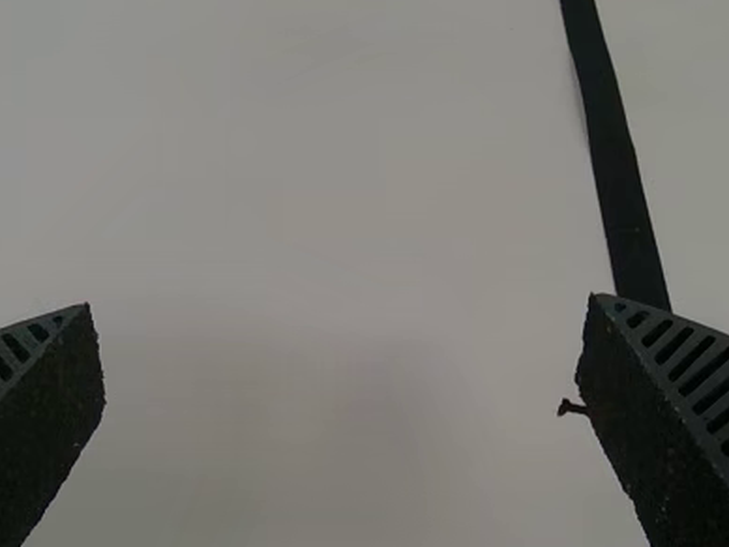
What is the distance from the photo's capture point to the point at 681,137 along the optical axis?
0.413 metres

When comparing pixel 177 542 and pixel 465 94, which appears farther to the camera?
pixel 465 94

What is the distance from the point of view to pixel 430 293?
0.344m

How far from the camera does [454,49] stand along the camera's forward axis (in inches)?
18.61

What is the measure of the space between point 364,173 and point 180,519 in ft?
0.671

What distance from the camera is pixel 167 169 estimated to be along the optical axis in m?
0.405

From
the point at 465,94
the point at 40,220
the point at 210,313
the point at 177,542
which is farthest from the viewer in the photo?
the point at 465,94

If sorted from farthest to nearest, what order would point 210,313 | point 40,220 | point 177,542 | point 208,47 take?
point 208,47 > point 40,220 > point 210,313 > point 177,542

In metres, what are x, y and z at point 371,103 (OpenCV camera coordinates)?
(0.005, -0.098, 0.438)

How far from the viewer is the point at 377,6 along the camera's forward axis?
0.507 meters

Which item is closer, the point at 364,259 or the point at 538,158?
the point at 364,259

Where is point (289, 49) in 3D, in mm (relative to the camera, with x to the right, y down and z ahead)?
(-47, -140, 476)

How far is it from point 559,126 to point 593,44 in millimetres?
88

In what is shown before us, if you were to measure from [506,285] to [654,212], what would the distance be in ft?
0.310

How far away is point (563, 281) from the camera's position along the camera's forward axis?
0.347m

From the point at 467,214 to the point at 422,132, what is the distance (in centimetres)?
6.8

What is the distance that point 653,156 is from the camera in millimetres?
403

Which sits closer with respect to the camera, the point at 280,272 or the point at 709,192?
the point at 280,272

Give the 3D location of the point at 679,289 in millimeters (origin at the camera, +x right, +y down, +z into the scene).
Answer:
(149, 8, 343)

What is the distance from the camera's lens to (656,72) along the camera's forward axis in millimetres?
454

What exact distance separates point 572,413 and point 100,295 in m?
0.221

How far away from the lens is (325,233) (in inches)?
14.62

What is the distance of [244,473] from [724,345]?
0.225m
